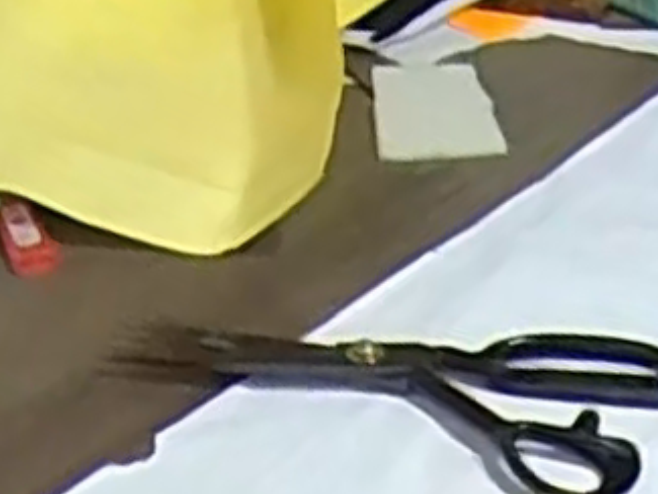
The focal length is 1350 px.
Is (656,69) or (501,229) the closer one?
(501,229)

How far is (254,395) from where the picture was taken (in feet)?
1.92

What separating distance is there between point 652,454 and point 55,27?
0.47 m

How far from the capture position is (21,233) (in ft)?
2.28

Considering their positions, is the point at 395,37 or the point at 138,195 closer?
the point at 138,195

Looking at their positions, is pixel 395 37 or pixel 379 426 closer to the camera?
pixel 379 426

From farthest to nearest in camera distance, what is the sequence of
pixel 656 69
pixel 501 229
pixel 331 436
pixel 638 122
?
pixel 656 69 → pixel 638 122 → pixel 501 229 → pixel 331 436

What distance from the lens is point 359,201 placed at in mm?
728

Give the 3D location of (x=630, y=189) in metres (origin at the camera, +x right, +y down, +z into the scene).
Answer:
(0.161, -0.031, 0.717)

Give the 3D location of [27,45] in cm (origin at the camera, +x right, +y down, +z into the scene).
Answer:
(-18.5, -12.3, 82.4)

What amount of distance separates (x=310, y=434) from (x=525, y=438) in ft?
0.29

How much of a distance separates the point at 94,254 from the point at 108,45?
0.634 feet

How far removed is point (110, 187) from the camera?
0.71 metres

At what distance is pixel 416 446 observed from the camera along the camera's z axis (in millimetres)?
560

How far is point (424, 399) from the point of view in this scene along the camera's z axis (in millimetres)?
577

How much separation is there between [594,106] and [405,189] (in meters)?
0.16

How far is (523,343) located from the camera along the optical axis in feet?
1.95

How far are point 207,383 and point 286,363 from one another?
3.6cm

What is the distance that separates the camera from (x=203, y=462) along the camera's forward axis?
55.5cm

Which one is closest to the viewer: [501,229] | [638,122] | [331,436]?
[331,436]

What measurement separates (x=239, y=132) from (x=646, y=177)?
25.7 centimetres

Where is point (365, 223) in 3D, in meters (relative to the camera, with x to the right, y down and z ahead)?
(0.019, -0.012, 0.719)

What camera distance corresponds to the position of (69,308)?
661 millimetres
